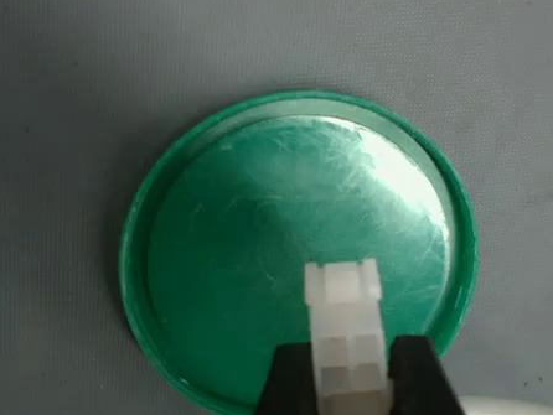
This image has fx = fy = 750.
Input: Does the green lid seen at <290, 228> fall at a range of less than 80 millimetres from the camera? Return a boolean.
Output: false
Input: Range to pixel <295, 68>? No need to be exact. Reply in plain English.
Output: The camera sees pixel <295, 68> at a depth of 171 millimetres.
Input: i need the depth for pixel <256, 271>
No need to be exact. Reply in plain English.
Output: From where the picture was taken, pixel <256, 271> is about 180 millimetres away.
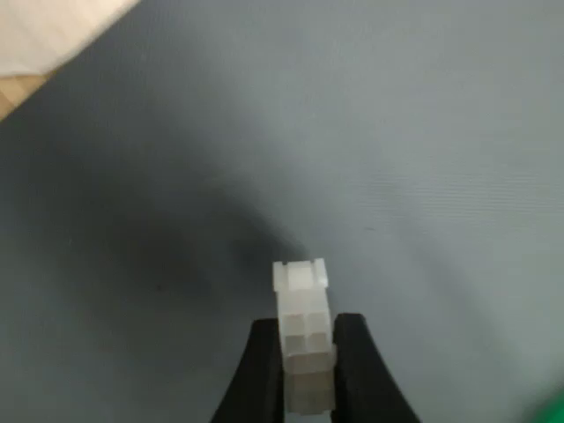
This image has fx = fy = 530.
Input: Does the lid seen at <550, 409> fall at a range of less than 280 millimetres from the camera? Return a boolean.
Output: true
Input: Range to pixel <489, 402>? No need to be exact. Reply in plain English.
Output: The camera sees pixel <489, 402> at a depth of 149 millimetres.
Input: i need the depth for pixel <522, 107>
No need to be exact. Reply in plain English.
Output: From where the picture was taken, pixel <522, 107> is about 127 millimetres away.
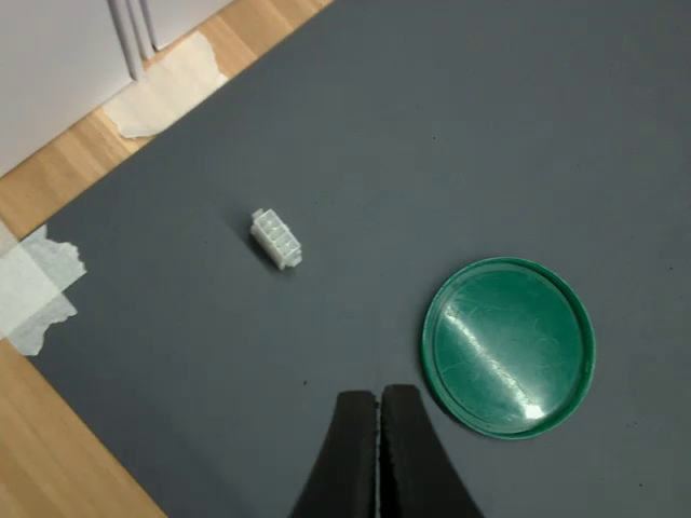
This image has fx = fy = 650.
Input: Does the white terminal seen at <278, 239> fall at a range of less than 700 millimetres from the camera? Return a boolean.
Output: true
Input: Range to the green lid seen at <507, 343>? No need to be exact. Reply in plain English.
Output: The camera sees the green lid seen at <507, 343> at a depth of 319 millimetres.
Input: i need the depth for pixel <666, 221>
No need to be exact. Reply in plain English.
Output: From where the picture was taken, pixel <666, 221> is about 344 millimetres away.
